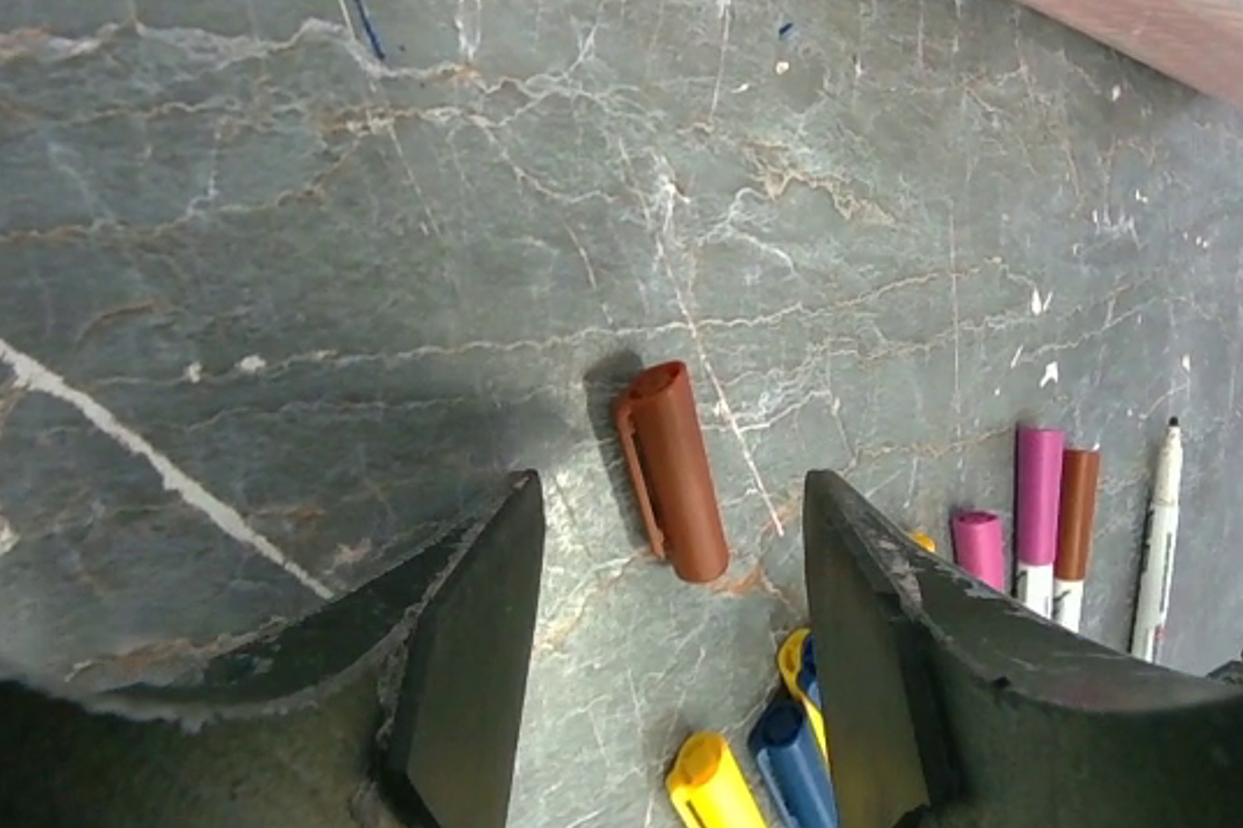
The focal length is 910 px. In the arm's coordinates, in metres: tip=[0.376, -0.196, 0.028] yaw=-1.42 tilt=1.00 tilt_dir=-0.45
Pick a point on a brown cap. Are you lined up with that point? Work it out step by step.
Brown cap: pixel (659, 432)
Going straight down, the gripper lands at: (605, 474)
Gap right in the picture: about 0.004 m
Gap up in the picture: about 0.008 m
Picture right, in the arm's axes = (cos(yaw), sin(yaw)) = (cos(-1.42), sin(-1.42)) = (0.150, -0.989)
Picture up, in the arm's axes = (-sin(yaw), cos(yaw)) = (0.989, 0.150)
Move = gap right * picture right + gap up * picture up = 0.004 * (0.150, -0.989) + 0.008 * (0.989, 0.150) = (0.009, -0.003) m
Goal = tip + move = (0.376, -0.196) + (0.009, -0.003) = (0.385, -0.199) m
Distance to move = sqrt(0.009^2 + (-0.003)^2) = 0.009 m
Lined up (within 0.02 m)? 0.009 < 0.02, so yes
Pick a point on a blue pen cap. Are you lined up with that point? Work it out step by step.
Blue pen cap: pixel (789, 759)
Going straight down, the gripper lands at: (605, 474)
Gap right in the picture: about 0.042 m
Gap up in the picture: about -0.067 m
Picture right, in the arm's axes = (cos(yaw), sin(yaw)) = (cos(-1.42), sin(-1.42)) = (0.150, -0.989)
Picture up, in the arm's axes = (-sin(yaw), cos(yaw)) = (0.989, 0.150)
Move = gap right * picture right + gap up * picture up = 0.042 * (0.150, -0.989) + (-0.067) * (0.989, 0.150) = (-0.060, -0.052) m
Goal = tip + move = (0.376, -0.196) + (-0.060, -0.052) = (0.316, -0.248) m
Distance to move = sqrt((-0.060)^2 + (-0.052)^2) = 0.079 m
Lined up (within 0.02 m)? 0.079 >= 0.02, so no
